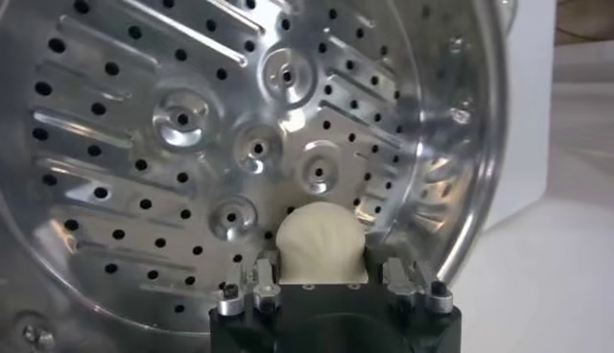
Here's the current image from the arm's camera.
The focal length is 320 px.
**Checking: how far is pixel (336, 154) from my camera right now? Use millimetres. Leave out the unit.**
242

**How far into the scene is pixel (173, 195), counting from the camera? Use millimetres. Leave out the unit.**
200

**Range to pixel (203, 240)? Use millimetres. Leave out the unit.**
216

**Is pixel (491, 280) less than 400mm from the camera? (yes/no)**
No.

